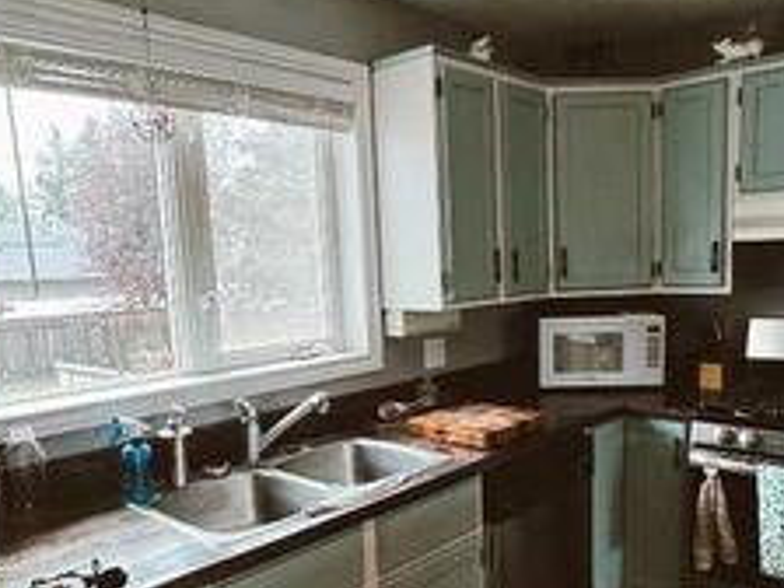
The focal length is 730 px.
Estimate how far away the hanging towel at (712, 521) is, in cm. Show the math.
Edges: (712, 468), (711, 572)
Physical size ~ 37.6 cm
Size in pixels = sqrt((712 - 711)**2 + (572 - 468)**2) = 104 px
Distance from the camera = focal length * physical size / size in pixels = 730 * 37.6 / 104 = 263.9 cm
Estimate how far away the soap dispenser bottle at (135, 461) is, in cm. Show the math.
Edges: (126, 418), (147, 505)
Physical size ~ 24.0 cm
Size in pixels = sqrt((147 - 126)**2 + (505 - 418)**2) = 89 px
Distance from the camera = focal length * physical size / size in pixels = 730 * 24.0 / 89 = 196.9 cm
